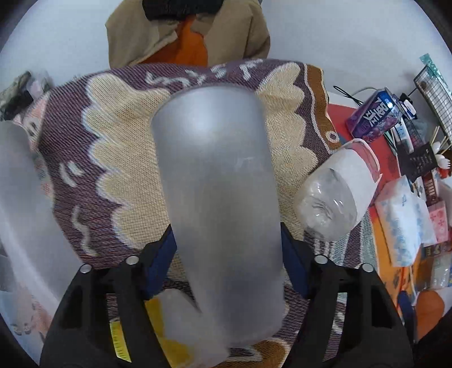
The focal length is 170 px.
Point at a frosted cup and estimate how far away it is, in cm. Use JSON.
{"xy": [217, 198], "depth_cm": 8.7}
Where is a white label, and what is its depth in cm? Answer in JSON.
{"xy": [358, 177], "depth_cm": 11.5}
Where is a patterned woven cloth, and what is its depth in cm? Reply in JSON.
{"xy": [118, 135], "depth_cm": 14.5}
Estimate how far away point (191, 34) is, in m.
0.416
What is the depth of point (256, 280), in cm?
8.6
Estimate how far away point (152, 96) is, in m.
0.145
